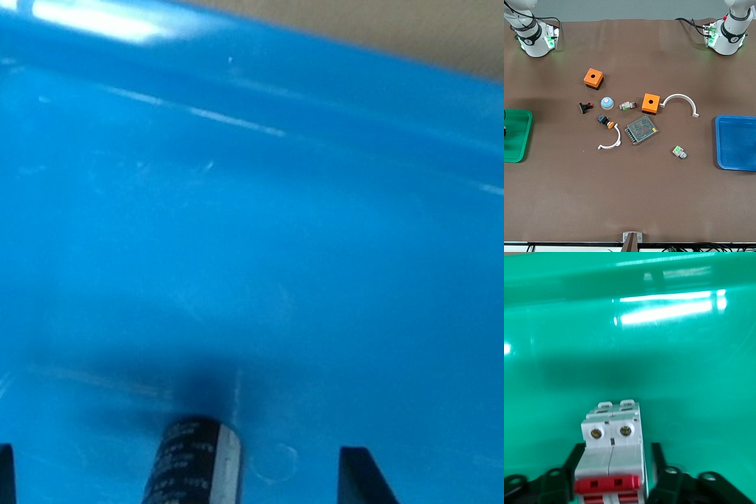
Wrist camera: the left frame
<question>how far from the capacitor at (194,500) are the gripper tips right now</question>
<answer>1 centimeter</answer>
